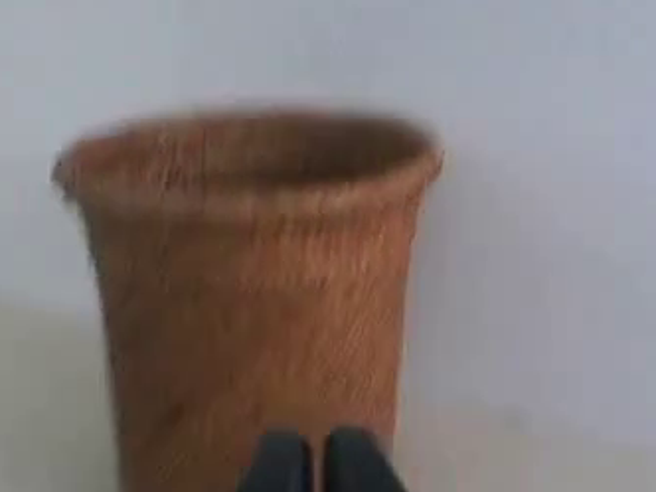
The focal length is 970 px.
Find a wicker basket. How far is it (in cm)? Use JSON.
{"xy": [247, 228], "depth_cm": 53.8}
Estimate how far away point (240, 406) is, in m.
0.600
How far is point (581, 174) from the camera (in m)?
0.691
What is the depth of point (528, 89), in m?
0.686
